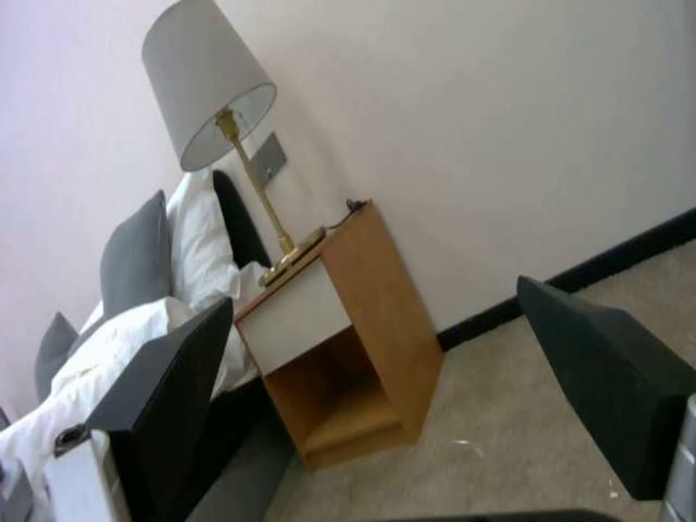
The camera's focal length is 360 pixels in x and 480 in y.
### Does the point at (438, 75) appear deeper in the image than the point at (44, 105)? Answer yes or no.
No

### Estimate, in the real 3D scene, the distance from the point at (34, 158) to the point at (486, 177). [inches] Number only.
89.9

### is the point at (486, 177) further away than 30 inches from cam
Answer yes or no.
Yes

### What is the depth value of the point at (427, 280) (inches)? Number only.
43.0

